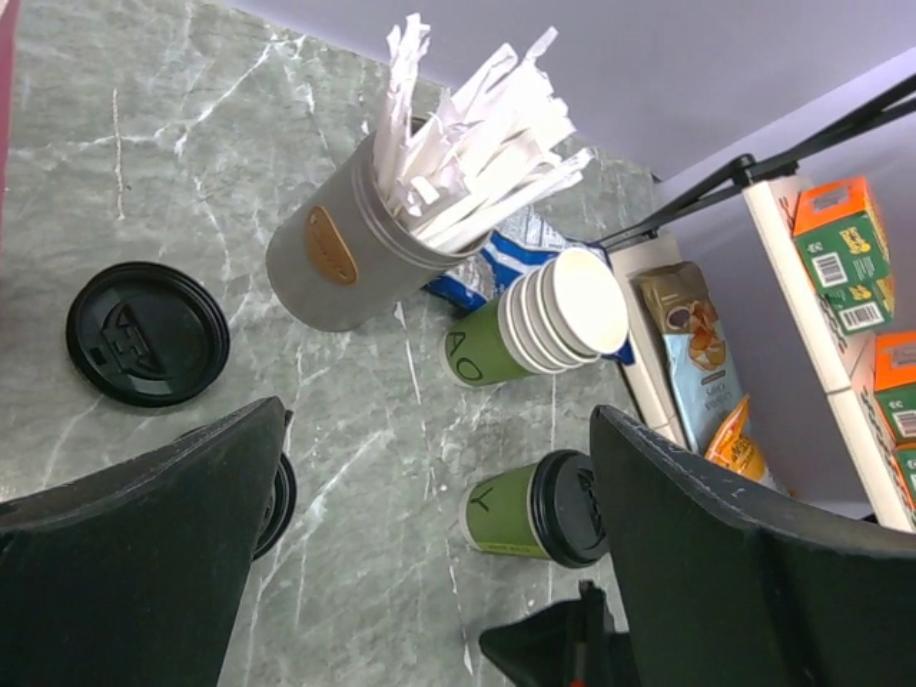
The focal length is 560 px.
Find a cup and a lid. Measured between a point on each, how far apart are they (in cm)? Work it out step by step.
Cup: pixel (533, 511), depth ≈ 41.0 cm
Lid: pixel (148, 332), depth ≈ 35.5 cm
Difference across the image ≈ 28.4 cm
Depth difference = 41.0 - 35.5 = 5.5 cm
Straight-line distance = sqrt(difference across the image^2 + depth difference^2) = sqrt(28.4^2 + 5.5^2) = 28.9 cm
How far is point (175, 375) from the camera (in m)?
0.357
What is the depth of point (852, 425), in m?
0.570
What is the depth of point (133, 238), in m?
0.386
